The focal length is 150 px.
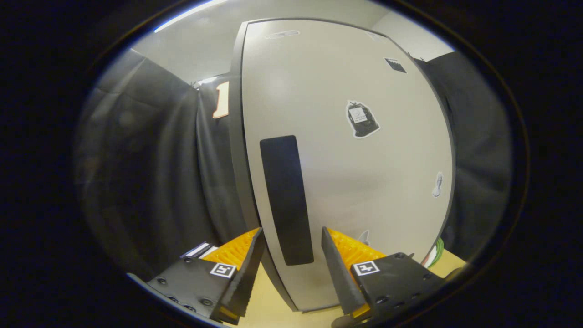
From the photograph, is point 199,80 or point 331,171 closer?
point 331,171

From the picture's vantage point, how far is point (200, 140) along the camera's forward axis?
0.708 meters

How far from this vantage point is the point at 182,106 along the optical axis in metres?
0.640

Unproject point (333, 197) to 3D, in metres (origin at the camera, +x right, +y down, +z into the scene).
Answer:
(0.039, 0.033, 0.148)

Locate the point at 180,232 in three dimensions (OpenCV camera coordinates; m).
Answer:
(-0.580, 0.363, 0.521)

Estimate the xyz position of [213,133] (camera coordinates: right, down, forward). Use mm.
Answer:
(-462, -237, 729)

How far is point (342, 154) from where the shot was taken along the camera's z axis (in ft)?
0.490

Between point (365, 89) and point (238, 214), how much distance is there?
775mm

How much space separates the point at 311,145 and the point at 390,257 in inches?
5.18

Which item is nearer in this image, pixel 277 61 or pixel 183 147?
pixel 277 61

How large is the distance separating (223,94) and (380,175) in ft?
3.319

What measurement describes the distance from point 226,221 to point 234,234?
0.309ft

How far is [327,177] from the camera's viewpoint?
14.9 centimetres

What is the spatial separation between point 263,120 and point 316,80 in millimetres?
85

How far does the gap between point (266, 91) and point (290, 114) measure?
0.045 m

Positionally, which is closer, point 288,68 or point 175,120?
point 288,68

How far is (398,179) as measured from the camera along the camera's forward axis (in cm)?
14.9

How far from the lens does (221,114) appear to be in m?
0.756

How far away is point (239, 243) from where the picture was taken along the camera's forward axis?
10.1cm

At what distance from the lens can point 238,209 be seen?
0.706 meters

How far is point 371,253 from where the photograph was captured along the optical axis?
7.8cm
